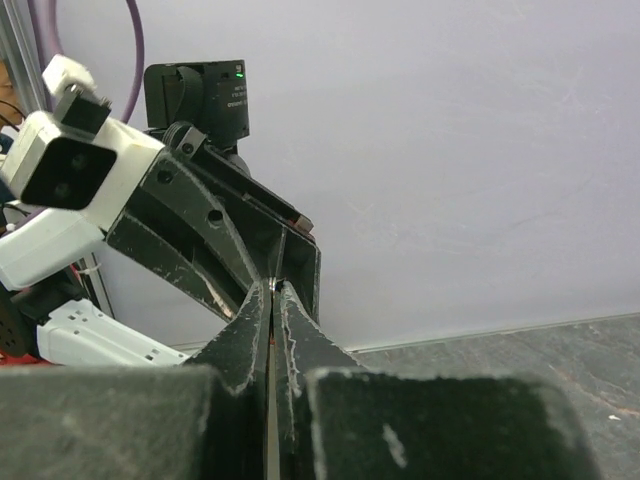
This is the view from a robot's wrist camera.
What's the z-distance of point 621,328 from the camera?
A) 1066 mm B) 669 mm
B
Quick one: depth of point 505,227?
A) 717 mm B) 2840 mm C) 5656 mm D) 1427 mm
A
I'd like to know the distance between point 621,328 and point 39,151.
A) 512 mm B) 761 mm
B
